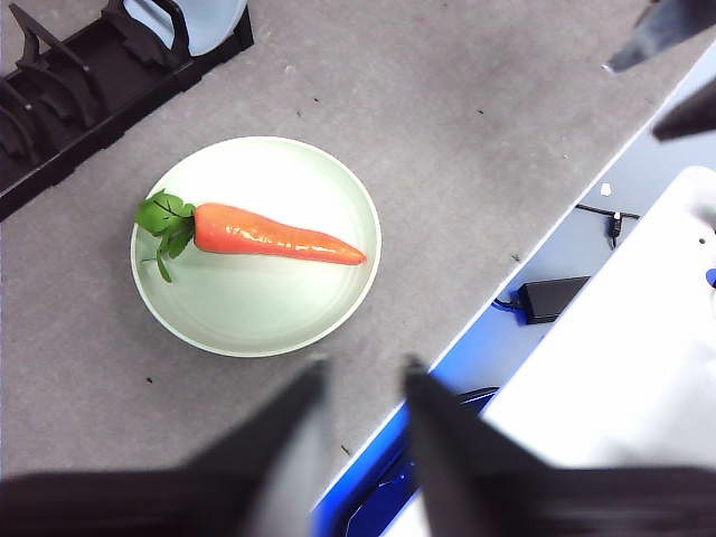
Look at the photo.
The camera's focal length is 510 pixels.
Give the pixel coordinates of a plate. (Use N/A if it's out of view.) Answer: (257, 302)
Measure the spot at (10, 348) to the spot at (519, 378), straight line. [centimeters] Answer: Roughly 39.3 cm.
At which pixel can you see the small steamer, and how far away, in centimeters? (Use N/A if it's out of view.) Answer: N/A
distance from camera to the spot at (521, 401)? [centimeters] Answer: Roughly 38.6 cm.
